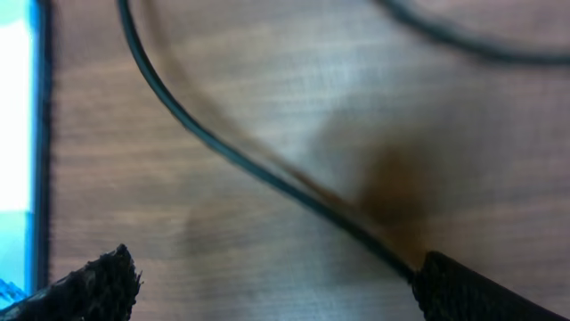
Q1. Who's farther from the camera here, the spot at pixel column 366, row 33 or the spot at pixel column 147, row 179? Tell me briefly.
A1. Farther: the spot at pixel column 147, row 179

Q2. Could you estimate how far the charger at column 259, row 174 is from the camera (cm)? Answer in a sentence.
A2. The charger at column 259, row 174 sits about 11.7 centimeters away.

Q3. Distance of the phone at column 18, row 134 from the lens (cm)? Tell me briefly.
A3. Close to 13.0 centimeters.

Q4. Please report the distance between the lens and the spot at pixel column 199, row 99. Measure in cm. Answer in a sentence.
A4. Its depth is about 12.0 centimeters.

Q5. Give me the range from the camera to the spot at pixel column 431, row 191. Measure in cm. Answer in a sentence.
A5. The spot at pixel column 431, row 191 sits about 10.4 centimeters away.

